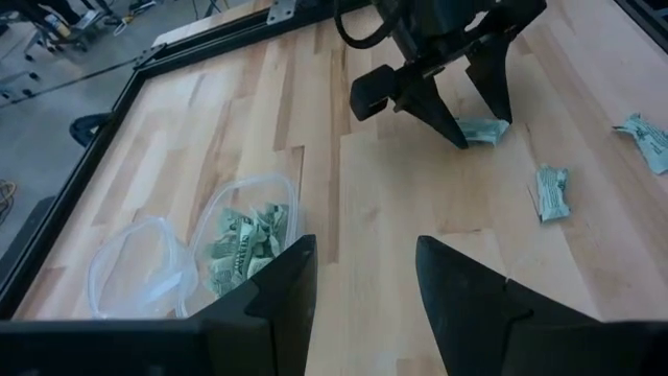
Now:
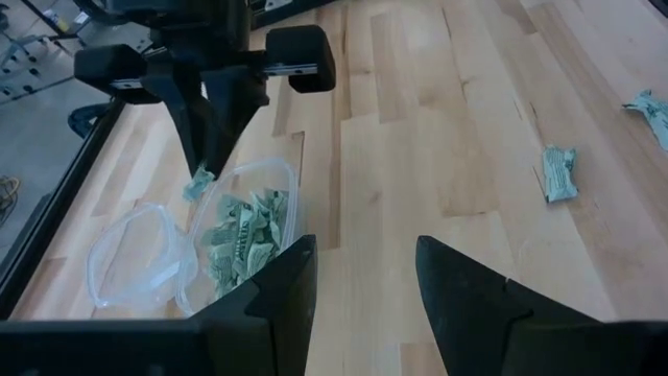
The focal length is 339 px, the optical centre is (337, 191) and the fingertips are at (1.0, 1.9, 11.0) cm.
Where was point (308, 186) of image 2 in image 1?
[307, 199]
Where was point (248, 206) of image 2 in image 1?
[249, 220]
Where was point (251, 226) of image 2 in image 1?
[250, 240]
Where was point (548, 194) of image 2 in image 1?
[542, 213]
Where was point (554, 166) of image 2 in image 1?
[548, 186]
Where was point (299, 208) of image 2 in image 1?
[298, 223]
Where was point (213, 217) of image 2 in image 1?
[214, 230]
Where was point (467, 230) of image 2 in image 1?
[462, 246]
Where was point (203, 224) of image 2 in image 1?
[203, 236]
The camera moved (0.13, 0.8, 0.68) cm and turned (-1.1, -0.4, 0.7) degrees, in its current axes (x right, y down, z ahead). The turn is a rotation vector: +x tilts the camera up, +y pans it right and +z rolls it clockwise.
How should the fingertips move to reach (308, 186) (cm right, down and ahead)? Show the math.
Match in image 1: (307, 199)
Lens distortion: small
Corrected for the turn = (307, 199) rotated by (1.1, 0.4, -0.7) degrees = (309, 193)
Shift in y = 193 - 186 = 7 px, too small to triangulate
Depth by eye ≈ 34.3 cm
Right of the camera = (x - centre x) * depth / focal length = (308 - 337) * 34.3 / 339 = -2.9 cm
Down from the camera = (y - centre y) * depth / focal length = (186 - 191) * 34.3 / 339 = -0.5 cm
Offset = (right, down, depth) - fingertips = (-2.9, -0.5, 34.3) - (1.0, 1.9, 11.0) = (-3.9, -2.4, 23.3) cm
Would the fingertips close on that exact spot? no
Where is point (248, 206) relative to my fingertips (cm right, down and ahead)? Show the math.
Match in image 1: (249, 220)
Lens distortion: small
Corrected for the turn = (249, 220) rotated by (1.1, 0.4, -0.7) degrees = (252, 214)
Shift in y = 214 - 206 = 8 px, too small to triangulate
Depth by eye ≈ 31.8 cm
Right of the camera = (x - centre x) * depth / focal length = (248 - 337) * 31.8 / 339 = -8.3 cm
Down from the camera = (y - centre y) * depth / focal length = (206 - 191) * 31.8 / 339 = 1.4 cm
Offset = (right, down, depth) - fingertips = (-8.3, 1.4, 31.8) - (1.0, 1.9, 11.0) = (-9.3, -0.5, 20.8) cm
Would the fingertips close on that exact spot? no
